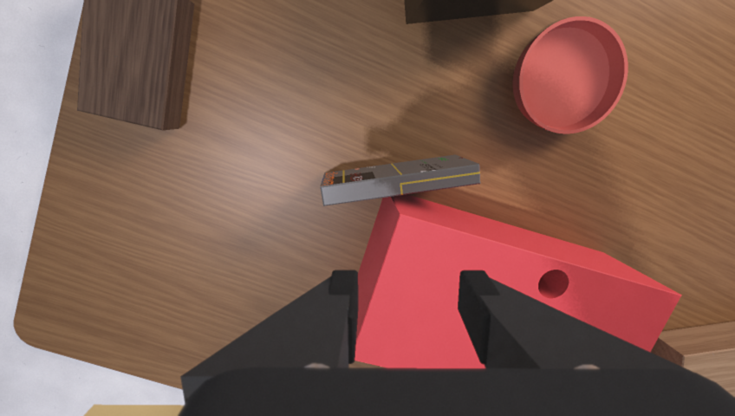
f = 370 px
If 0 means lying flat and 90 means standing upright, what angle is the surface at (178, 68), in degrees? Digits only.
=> 90
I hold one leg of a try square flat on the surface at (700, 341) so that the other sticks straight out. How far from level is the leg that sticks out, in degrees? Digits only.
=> 0
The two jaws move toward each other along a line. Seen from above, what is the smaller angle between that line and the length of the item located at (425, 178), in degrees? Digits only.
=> 7
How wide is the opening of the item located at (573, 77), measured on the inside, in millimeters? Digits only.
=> 65
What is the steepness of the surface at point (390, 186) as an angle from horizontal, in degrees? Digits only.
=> 0
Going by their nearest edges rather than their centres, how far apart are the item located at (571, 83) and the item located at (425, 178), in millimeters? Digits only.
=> 49
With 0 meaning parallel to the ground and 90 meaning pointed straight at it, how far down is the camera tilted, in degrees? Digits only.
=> 75
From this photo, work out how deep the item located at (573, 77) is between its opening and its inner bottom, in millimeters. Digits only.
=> 11
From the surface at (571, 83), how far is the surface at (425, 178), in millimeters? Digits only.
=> 125
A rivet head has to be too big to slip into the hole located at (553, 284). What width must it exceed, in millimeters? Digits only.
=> 18
